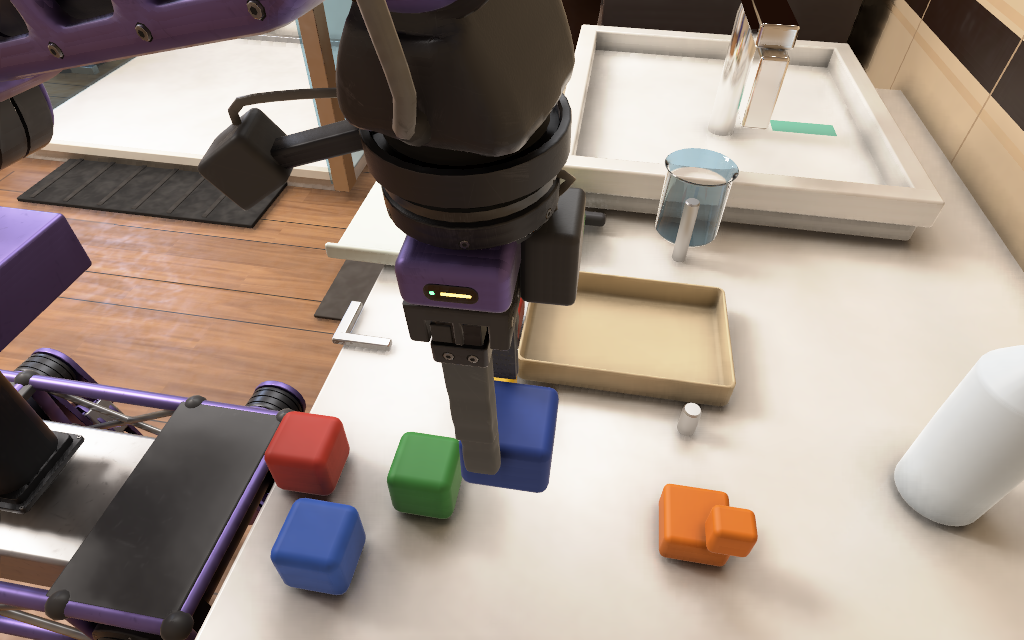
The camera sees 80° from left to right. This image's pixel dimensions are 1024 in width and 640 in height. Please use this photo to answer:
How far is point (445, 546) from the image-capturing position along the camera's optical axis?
47.0 centimetres

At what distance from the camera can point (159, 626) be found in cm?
71.0

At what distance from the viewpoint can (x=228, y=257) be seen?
211.6cm

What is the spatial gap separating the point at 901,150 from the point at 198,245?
2.114 metres

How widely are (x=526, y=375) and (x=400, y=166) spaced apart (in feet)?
1.360

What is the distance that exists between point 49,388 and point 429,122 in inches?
42.34

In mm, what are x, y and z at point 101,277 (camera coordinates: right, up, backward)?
(-1360, 141, -2031)

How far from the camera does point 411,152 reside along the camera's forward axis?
186mm

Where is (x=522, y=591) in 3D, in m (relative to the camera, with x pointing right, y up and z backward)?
(0.008, -0.198, -0.446)

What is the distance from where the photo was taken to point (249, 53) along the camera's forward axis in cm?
325.7

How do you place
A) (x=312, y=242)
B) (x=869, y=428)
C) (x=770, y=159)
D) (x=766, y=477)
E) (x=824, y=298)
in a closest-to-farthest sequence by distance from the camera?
(x=766, y=477), (x=869, y=428), (x=824, y=298), (x=770, y=159), (x=312, y=242)

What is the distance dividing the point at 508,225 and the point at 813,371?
508mm

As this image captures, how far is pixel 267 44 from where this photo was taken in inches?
131.91

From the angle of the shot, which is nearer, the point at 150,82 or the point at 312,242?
the point at 312,242

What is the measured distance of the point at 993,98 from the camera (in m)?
0.817

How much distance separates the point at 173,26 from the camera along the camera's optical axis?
0.601ft

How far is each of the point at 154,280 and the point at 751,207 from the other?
1.950 metres

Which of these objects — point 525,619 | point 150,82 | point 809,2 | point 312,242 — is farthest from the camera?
point 150,82

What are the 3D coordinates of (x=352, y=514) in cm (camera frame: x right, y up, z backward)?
(-11.3, -13.8, -43.6)

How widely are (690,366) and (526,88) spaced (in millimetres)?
477

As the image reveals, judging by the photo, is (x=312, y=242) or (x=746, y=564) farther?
(x=312, y=242)

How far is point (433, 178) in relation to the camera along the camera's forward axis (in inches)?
7.09

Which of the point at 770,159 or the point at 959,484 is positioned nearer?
the point at 959,484
